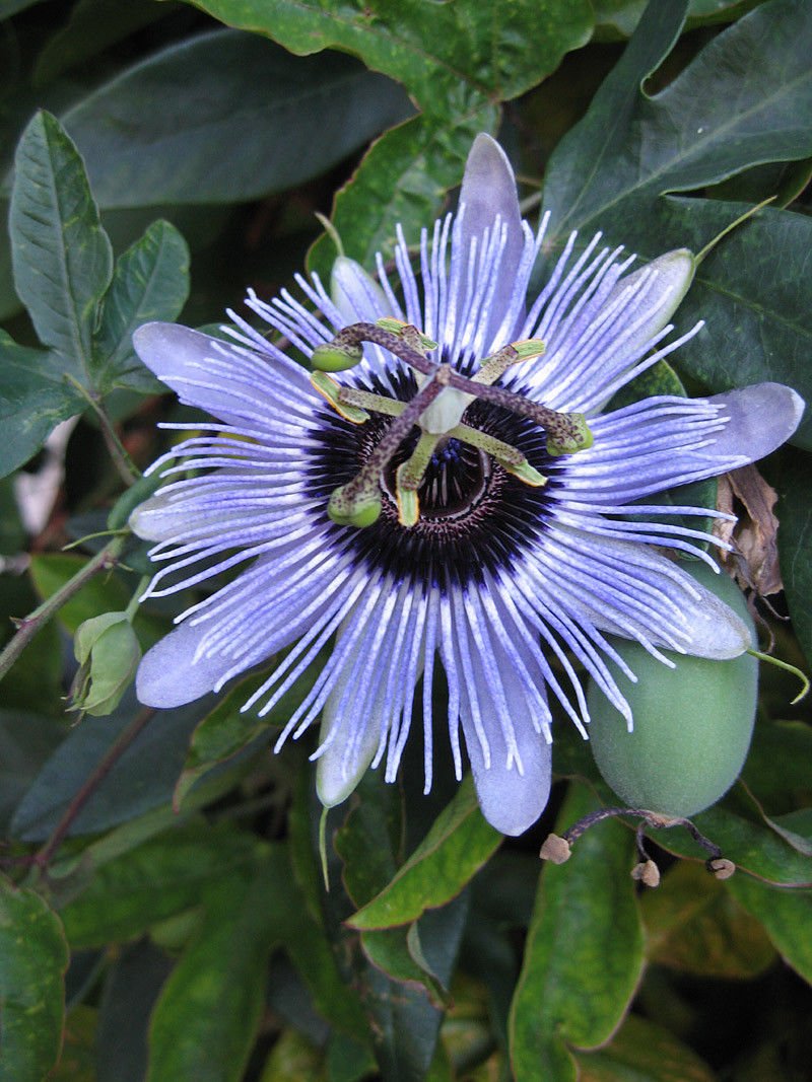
Question: Would you mind estimating how wide the lobed leaf near (227, 120) is (centimeters)? A rough figure will do.
Answer: 3

Question: Which is farther away in this picture, the flower center near (427, 418) or the lobed leaf near (227, 120)?
Answer: lobed leaf

Question: Give me the width of the flower center near (427, 418), please. (in centimeters) A rough figure will do.
Answer: 3

